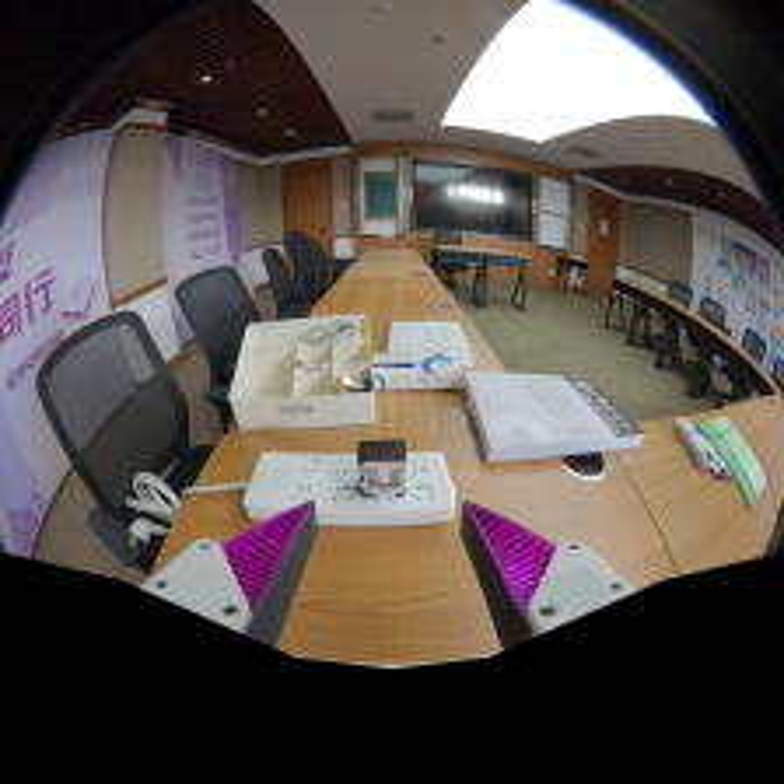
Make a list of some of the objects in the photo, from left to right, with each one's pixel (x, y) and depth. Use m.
1. white cable: [155, 498], 0.271 m
2. black mesh chair: [215, 302], 1.072 m
3. white power strip: [278, 481], 0.304 m
4. black mesh chair: [288, 306], 1.737 m
5. white storage box: [292, 372], 0.483 m
6. black mesh chair: [313, 274], 2.270 m
7. black mesh chair: [320, 253], 2.798 m
8. large black screen: [446, 197], 4.497 m
9. black mesh chair: [449, 264], 3.986 m
10. thick white book: [516, 414], 0.418 m
11. white power strip: [575, 582], 0.068 m

